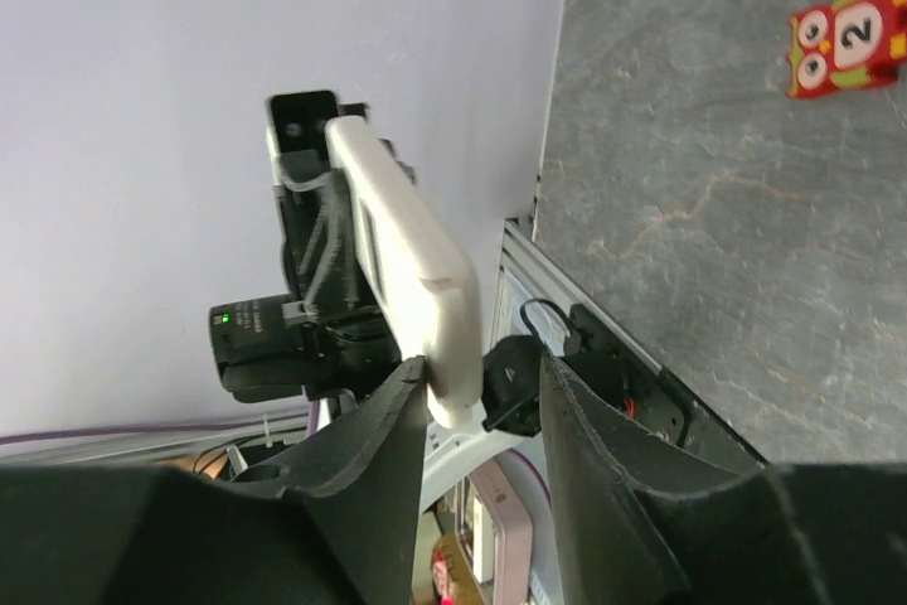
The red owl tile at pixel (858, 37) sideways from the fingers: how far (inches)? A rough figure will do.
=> 8 to the right
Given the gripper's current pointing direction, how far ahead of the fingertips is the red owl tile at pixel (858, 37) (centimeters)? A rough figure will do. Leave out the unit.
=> 21
